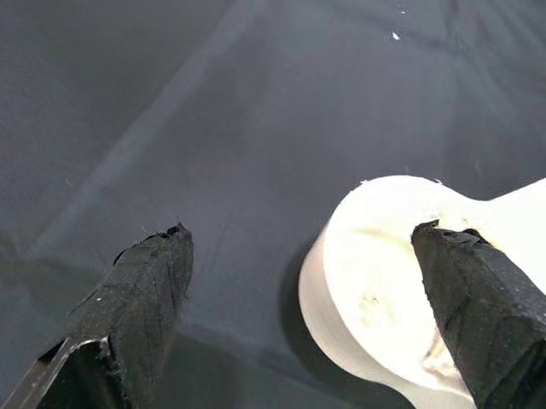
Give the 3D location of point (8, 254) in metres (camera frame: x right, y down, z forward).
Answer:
(-0.144, 0.029, 0.188)

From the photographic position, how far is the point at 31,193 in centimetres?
20.3

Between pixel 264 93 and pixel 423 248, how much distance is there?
0.220 meters

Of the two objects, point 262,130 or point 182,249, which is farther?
point 262,130

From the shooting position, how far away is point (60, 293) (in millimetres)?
186

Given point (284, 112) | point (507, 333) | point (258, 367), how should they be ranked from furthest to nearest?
point (284, 112)
point (258, 367)
point (507, 333)

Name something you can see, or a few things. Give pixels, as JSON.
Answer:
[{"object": "round white socket", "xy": [384, 289]}]

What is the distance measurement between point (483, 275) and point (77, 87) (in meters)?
0.264

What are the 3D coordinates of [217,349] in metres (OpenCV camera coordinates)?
(-0.032, 0.083, 0.194)

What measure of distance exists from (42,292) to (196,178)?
0.109 metres

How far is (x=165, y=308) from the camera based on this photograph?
0.254ft

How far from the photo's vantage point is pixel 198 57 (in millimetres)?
279

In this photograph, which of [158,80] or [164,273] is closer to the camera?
[164,273]

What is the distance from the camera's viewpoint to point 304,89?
0.964 feet

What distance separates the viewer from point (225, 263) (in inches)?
8.45

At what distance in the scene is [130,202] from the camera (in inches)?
8.47

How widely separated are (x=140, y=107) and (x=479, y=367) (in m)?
0.245

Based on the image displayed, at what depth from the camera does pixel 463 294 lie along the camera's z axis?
0.076 meters
